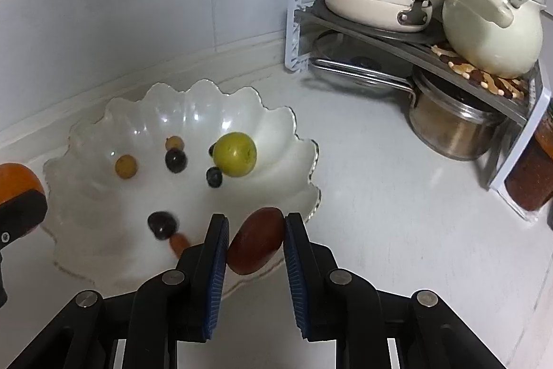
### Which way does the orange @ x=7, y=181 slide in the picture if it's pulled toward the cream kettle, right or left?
Right

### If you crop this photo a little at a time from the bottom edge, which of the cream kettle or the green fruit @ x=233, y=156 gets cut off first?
The green fruit

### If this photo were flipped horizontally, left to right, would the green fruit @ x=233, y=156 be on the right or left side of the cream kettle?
Right

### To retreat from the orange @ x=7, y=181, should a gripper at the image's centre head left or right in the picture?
Right

